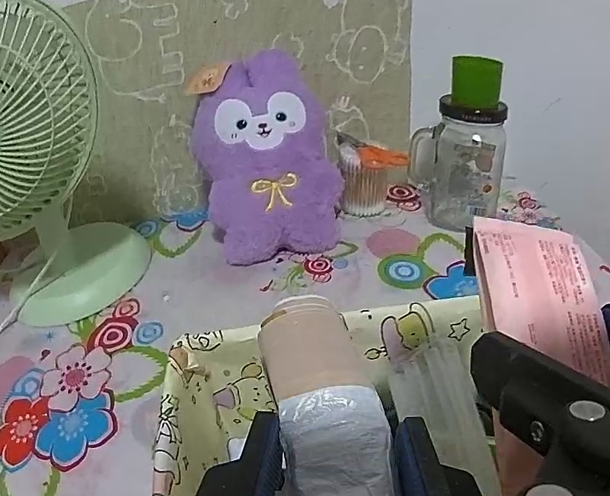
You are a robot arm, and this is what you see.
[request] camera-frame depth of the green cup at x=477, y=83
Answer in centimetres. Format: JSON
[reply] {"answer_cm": 41.6}
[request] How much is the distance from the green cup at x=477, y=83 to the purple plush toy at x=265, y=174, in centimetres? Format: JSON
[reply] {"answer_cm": 22.4}
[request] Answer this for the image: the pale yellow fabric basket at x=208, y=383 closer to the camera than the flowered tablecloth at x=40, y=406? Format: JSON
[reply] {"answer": true}
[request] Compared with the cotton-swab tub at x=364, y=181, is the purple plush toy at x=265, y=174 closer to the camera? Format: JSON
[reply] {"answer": true}
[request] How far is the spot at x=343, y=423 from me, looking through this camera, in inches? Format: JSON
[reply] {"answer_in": 4.2}
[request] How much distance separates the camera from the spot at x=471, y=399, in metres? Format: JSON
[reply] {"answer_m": 0.190}
